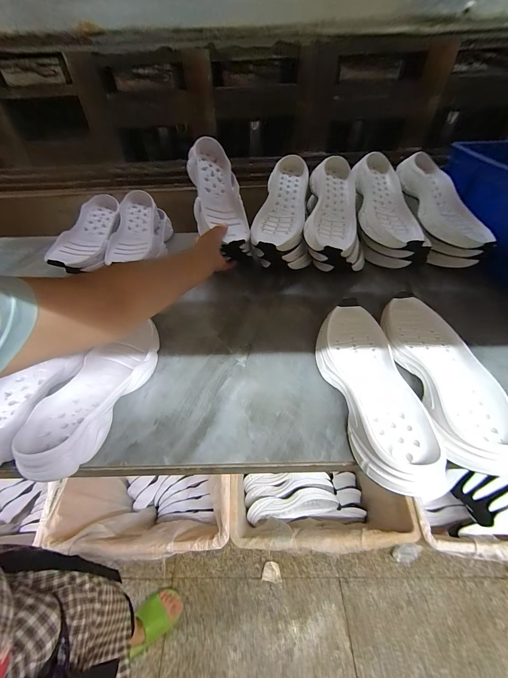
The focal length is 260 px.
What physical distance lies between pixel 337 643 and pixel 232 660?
0.344 meters

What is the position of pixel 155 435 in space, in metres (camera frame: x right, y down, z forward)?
(-0.138, 0.135, 0.352)

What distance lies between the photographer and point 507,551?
0.592 meters

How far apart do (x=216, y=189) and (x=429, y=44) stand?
1.632m

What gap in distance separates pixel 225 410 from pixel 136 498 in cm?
83.0

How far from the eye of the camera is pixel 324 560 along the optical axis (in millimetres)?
966

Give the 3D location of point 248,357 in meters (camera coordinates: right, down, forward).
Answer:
(-0.012, 0.032, 0.445)

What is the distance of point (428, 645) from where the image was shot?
0.812 metres

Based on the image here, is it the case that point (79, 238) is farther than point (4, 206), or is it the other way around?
point (4, 206)

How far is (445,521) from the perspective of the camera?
772 millimetres

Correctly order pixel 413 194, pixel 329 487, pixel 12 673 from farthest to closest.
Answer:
1. pixel 329 487
2. pixel 413 194
3. pixel 12 673

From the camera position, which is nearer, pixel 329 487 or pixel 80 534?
pixel 80 534

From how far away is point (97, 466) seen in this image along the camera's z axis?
1.069ft

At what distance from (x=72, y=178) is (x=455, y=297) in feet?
7.052

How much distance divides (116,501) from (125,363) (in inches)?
29.02

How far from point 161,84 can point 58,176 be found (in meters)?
0.840

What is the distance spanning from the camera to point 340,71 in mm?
1441

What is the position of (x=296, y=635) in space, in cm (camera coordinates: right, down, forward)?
(13.7, 98.7, 82.6)

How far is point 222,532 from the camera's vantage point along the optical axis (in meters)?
0.626

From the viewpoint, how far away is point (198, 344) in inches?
18.57

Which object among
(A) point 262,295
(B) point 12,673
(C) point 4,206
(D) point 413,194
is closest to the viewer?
(B) point 12,673

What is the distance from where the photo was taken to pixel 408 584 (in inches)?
35.81

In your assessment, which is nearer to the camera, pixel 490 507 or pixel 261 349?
pixel 261 349
